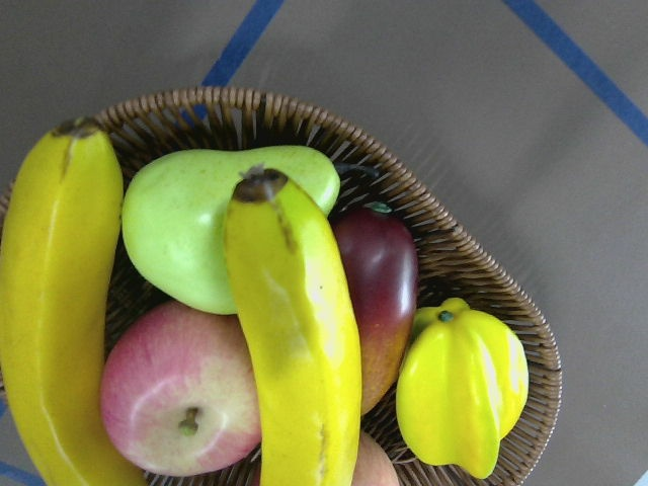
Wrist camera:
Q1. Tell me the distance from the viewpoint to the starfruit at (462, 395). A rough figure will do.
A1. 22 cm

Q2. Tell me the distance from the viewpoint to the apple at (173, 395). A rough figure will do.
A2. 19 cm

Q3. Tell me the distance from the viewpoint to the pear at (192, 228). A rough figure will do.
A3. 17 cm

Q4. Tell me the distance from the viewpoint to point (414, 233). A rough figure will do.
A4. 23 cm

Q5. Tell me the distance from the viewpoint to point (154, 113). A rough figure will do.
A5. 19 cm

